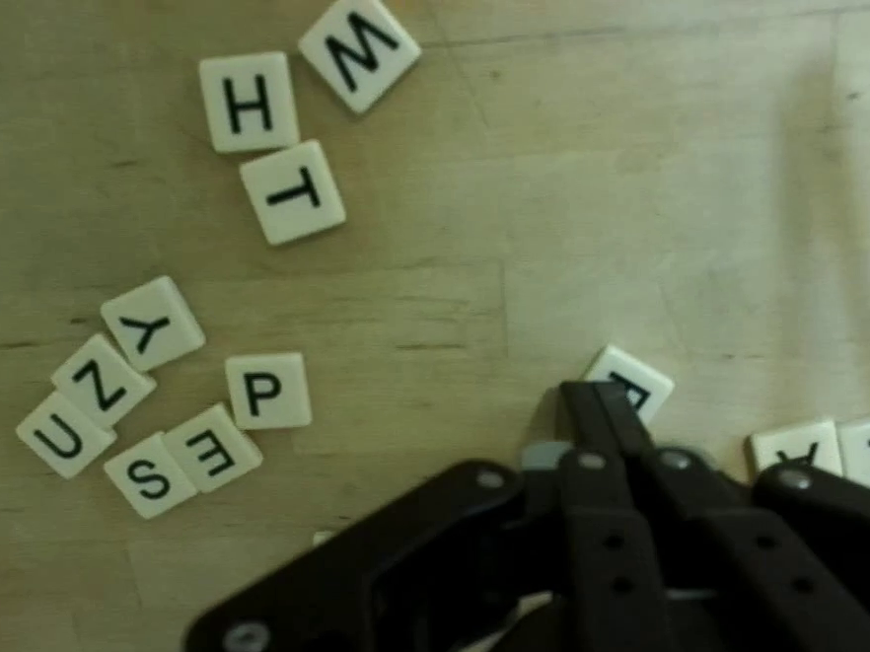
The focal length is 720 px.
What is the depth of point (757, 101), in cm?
15.1
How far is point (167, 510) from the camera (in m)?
0.194
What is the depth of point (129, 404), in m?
0.179
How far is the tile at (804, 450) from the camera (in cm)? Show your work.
Real size ~ 2.1 cm
Edges: (749, 458), (838, 446)
Size in pixels = sqrt((838 - 749)**2 + (458 - 446)**2) = 90 px
Distance from the camera = focal length * real size / size in pixels = 720 * 2.1 / 90 = 16.8 cm
